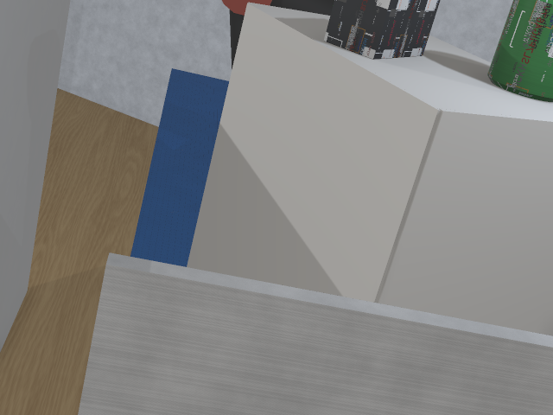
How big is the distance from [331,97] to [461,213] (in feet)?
0.626

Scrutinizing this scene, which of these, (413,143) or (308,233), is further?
(308,233)

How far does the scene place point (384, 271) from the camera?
0.806 m

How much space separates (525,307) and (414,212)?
9.80 inches

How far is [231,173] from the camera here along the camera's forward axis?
1.076m

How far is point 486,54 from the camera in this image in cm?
409.6

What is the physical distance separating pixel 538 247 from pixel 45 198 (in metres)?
3.051

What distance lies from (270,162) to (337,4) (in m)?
0.205

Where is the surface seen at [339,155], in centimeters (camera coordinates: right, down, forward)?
(6.7, -5.6, 87.2)

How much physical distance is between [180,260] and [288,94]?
543 mm

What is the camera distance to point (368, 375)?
67.1cm

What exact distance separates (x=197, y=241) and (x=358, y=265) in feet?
1.224

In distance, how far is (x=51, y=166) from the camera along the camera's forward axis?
13.110ft

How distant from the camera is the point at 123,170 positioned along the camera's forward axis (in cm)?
417.1

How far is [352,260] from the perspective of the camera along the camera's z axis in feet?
2.785

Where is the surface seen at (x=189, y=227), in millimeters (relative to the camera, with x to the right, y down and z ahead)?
(-165, 39, 1551)

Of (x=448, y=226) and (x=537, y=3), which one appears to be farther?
(x=537, y=3)

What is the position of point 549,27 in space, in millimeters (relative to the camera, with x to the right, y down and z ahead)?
(294, -195, 880)

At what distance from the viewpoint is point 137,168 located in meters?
4.253

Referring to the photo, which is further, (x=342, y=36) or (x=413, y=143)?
(x=342, y=36)

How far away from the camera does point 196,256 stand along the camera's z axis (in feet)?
3.806
